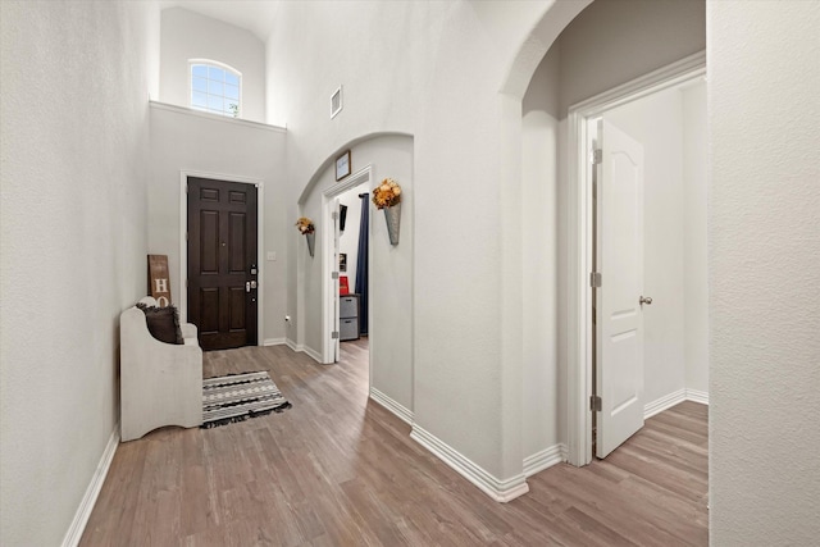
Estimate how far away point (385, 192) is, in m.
2.90
